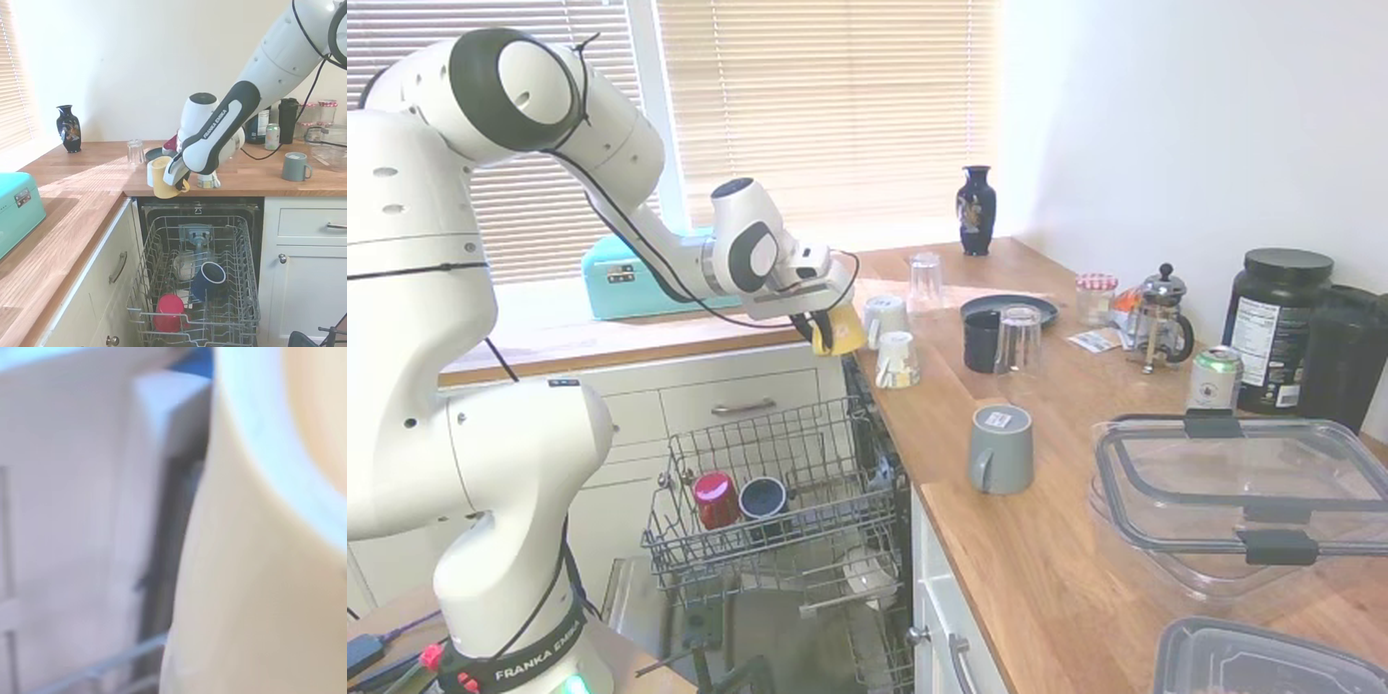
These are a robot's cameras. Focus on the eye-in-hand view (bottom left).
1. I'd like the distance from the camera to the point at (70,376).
0.313 m, roughly.
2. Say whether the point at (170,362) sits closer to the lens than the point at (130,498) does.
yes
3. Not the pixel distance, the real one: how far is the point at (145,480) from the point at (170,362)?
It's about 0.060 m.
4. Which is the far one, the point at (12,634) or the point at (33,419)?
The point at (12,634) is more distant.
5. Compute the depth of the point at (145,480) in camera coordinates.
About 0.362 m from the camera.
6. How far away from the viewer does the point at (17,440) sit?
Depth: 0.334 m.
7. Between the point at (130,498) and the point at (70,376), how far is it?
0.085 m or so.
